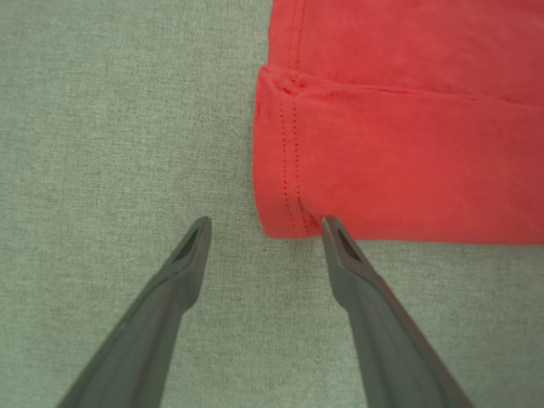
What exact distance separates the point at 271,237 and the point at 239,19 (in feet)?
0.368

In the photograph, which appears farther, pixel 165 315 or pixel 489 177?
pixel 489 177

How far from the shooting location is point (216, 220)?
0.405 feet

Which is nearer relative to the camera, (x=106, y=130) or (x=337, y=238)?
(x=337, y=238)

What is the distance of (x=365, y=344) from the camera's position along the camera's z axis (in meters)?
0.069

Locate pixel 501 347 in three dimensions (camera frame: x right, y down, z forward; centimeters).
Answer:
(10.3, 6.5, 12.5)

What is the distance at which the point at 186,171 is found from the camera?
12.6cm

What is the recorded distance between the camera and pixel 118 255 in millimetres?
122

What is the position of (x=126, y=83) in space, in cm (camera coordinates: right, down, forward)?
(-7.1, -5.9, 13.1)

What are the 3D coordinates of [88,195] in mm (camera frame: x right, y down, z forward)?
(-84, -4, 124)

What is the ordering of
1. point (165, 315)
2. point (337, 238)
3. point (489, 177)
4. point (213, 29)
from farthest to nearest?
point (213, 29) > point (489, 177) > point (337, 238) > point (165, 315)

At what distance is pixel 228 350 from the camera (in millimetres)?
119

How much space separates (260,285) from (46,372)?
10.4 centimetres

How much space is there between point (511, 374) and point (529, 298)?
0.035 metres

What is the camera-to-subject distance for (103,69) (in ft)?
0.435

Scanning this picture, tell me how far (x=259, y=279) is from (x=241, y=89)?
0.088 metres

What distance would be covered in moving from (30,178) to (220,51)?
0.110 m

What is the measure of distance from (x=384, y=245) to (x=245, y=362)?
7.8 cm

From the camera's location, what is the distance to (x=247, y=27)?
0.452ft

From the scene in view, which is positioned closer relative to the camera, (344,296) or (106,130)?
(344,296)

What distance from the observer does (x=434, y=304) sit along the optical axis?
0.407 feet

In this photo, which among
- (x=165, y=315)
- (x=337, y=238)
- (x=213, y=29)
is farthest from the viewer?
(x=213, y=29)

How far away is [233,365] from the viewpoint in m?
0.118
